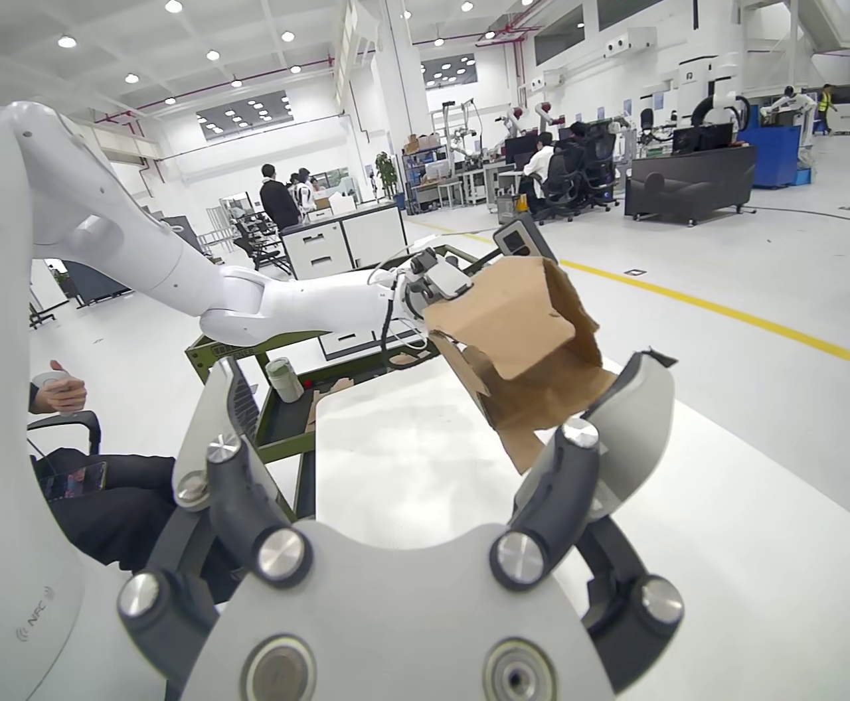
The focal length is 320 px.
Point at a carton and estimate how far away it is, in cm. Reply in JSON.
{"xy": [524, 346], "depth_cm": 15.4}
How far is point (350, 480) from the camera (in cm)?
52.4
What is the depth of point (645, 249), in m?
2.79
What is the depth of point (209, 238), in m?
5.27
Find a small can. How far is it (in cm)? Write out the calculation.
Pixel: (285, 378)
Edge pixels: (273, 359), (294, 402)
Size in pixels = sqrt((294 - 273)^2 + (402 - 359)^2) = 48 px
True size ≈ 15.1 cm
Depth = focal length * true size / size in pixels = 320 * 15.1 / 48 = 100.7 cm
